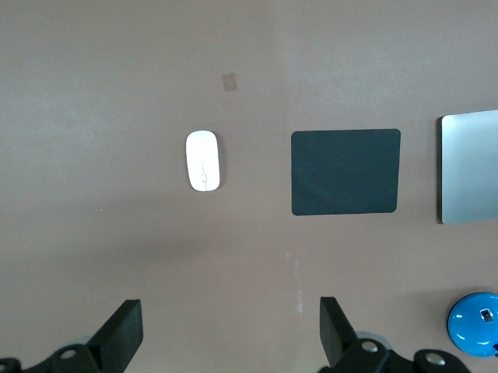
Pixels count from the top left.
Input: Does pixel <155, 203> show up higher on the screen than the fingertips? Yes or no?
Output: yes
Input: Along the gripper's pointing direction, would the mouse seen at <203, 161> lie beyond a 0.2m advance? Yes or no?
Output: yes
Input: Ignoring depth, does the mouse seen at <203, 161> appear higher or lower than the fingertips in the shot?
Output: higher
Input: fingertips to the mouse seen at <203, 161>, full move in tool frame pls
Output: left: 0.080m, up: 0.080m, forward: 0.411m
